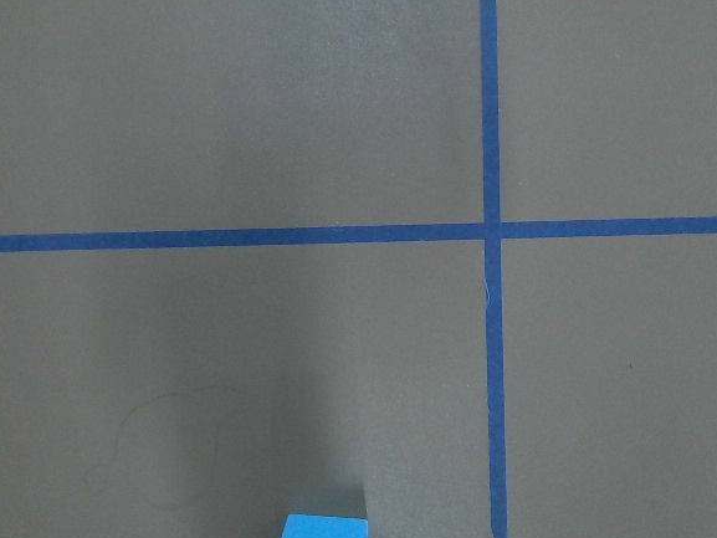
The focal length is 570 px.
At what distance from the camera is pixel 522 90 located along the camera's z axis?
1.155ft

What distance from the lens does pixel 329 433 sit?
355 millimetres

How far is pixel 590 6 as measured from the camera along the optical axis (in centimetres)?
35.1

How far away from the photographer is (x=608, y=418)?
35.4 centimetres

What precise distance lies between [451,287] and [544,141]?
4.23 inches

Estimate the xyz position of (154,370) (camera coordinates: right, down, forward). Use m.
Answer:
(-0.125, 0.063, 0.355)

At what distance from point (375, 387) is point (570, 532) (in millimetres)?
152

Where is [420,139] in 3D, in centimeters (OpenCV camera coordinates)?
(3.8, -8.0, 35.3)

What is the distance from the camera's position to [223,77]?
35.4 cm

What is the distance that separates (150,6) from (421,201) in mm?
206

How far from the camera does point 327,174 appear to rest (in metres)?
0.354

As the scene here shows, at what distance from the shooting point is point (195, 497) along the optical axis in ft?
1.167

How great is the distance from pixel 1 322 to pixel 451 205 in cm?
28.6

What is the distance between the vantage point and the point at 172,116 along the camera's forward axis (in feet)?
1.162

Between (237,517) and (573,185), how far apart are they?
29.2 cm

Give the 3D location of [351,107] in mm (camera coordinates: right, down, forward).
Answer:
(-5, -100, 353)

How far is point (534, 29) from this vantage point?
13.84 inches

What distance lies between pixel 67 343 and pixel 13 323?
0.036 m
